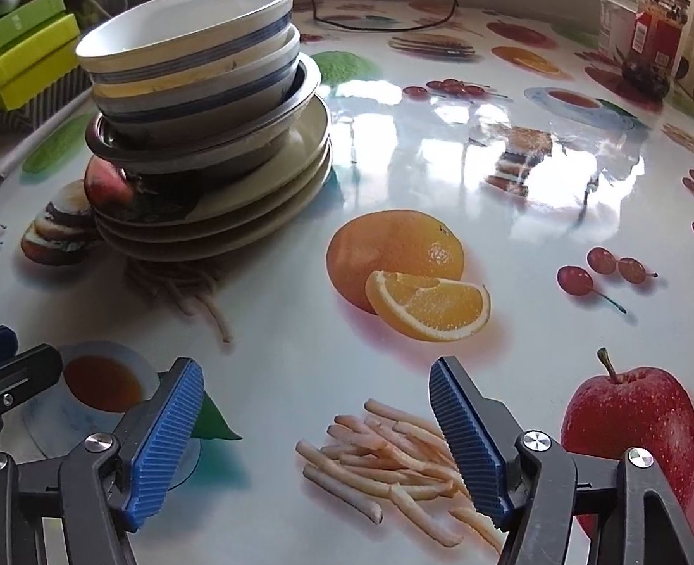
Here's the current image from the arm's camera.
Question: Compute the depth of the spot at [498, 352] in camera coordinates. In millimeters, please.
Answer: 151 millimeters

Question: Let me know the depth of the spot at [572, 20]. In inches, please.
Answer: 17.3 inches

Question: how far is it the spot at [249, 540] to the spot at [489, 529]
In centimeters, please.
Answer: 8.3 centimeters

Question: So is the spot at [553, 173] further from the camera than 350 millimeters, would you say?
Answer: no

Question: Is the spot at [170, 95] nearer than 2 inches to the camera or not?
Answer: no

